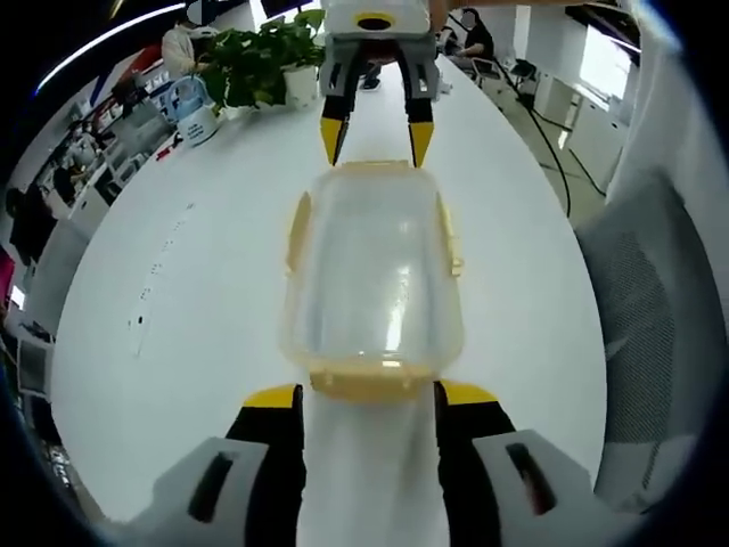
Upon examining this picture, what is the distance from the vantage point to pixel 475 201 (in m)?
0.277

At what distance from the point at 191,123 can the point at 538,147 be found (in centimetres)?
269.3

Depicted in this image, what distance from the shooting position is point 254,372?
18.8 centimetres

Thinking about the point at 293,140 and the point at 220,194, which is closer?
the point at 220,194

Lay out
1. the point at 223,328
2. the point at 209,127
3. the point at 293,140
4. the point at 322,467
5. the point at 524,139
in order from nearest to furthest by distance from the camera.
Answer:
the point at 322,467 → the point at 223,328 → the point at 293,140 → the point at 209,127 → the point at 524,139

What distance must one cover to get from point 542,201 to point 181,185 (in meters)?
0.661

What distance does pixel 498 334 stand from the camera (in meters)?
0.193

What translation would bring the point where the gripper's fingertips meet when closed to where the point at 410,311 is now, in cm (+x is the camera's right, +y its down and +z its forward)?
(3.7, -1.8, 7.8)

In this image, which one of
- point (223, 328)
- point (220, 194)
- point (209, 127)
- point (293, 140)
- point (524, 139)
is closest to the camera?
point (223, 328)

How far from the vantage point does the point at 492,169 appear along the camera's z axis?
1.028 feet

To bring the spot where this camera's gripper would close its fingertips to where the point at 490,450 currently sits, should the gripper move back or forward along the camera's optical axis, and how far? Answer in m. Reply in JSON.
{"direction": "back", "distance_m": 0.073}

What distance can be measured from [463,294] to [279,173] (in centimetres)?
30.6

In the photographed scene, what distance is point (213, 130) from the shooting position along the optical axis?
1.564 ft

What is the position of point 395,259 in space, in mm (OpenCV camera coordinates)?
(25, -13, 229)

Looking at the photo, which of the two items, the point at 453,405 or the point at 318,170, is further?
the point at 318,170

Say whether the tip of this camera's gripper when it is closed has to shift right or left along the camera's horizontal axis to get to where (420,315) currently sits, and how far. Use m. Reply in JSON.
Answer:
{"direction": "right", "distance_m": 0.046}

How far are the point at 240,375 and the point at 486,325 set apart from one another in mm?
231

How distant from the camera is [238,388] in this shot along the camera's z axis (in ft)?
0.591

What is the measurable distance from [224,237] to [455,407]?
31.0cm

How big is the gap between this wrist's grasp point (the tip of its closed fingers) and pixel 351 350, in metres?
0.064

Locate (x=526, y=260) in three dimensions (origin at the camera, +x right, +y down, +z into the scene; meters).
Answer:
(0.176, -0.015, 0.230)

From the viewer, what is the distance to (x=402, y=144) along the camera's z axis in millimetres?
350

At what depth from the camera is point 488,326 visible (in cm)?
19.8

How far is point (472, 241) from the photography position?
24.6 cm

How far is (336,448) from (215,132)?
0.750 metres

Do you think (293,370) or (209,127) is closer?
(293,370)

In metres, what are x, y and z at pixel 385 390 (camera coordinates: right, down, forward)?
(0.008, 0.063, 0.120)
